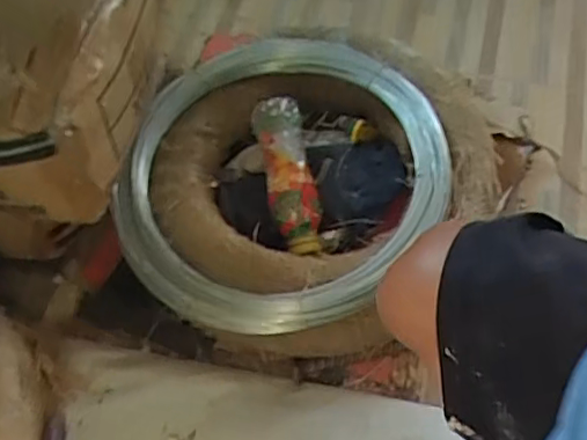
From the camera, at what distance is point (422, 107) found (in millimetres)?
745

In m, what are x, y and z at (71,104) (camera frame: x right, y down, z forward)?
(-0.193, -0.100, 0.587)

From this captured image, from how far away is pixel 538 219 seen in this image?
50.3 centimetres

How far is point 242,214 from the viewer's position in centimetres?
78.7

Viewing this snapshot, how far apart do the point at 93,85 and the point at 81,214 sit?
0.142m

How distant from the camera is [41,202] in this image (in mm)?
646

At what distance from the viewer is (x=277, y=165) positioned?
758mm

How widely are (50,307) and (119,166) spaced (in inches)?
8.31

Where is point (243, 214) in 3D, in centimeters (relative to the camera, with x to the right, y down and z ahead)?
(-5.8, -0.6, 78.6)

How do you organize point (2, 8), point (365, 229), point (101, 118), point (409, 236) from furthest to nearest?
point (365, 229)
point (409, 236)
point (101, 118)
point (2, 8)

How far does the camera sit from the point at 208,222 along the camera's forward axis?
0.729 meters

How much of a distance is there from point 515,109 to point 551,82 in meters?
0.092

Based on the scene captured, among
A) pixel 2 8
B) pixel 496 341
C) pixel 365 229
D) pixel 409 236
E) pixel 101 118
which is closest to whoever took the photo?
pixel 496 341

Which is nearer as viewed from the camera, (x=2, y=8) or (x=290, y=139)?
(x=2, y=8)

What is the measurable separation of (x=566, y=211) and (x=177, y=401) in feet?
1.718

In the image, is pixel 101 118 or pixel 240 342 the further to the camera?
pixel 240 342

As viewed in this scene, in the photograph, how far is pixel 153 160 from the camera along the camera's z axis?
760 millimetres

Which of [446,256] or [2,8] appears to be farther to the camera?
[2,8]

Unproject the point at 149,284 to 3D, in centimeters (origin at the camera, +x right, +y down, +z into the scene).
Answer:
(-14.6, 6.5, 68.6)

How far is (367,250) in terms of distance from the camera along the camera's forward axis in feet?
2.381

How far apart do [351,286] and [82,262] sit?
14.24 inches

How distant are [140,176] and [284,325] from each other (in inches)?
9.07

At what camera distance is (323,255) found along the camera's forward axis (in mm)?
730
